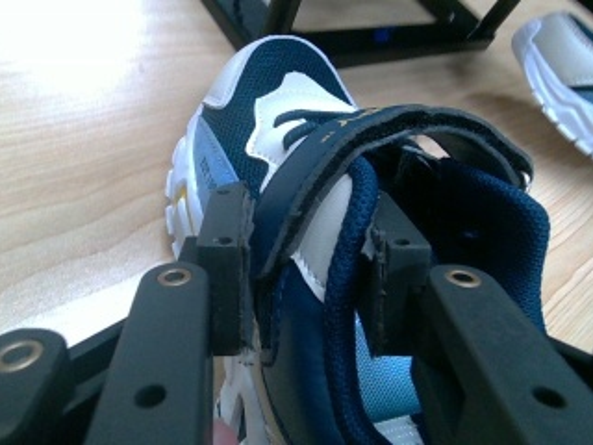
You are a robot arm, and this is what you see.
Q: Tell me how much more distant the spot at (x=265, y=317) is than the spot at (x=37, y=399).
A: ~36 mm
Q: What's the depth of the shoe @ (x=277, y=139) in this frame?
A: ~126 mm
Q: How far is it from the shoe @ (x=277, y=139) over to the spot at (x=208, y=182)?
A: ~28 mm
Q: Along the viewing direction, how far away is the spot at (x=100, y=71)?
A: ~209 mm
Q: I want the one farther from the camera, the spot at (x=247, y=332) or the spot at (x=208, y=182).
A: The spot at (x=208, y=182)
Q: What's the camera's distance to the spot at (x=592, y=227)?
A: ~292 mm
